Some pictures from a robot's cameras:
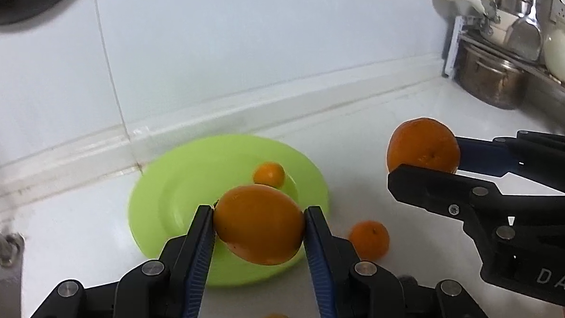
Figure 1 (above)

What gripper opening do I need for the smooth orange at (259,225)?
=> 0.037 m
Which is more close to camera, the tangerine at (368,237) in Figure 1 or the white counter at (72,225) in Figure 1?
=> the tangerine
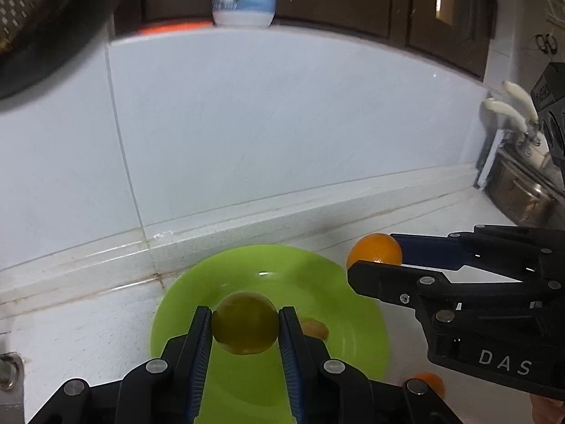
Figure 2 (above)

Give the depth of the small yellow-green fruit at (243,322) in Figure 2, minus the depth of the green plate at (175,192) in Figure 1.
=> -0.222 m
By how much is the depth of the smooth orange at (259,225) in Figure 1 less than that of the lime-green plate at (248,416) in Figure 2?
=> 0.081 m
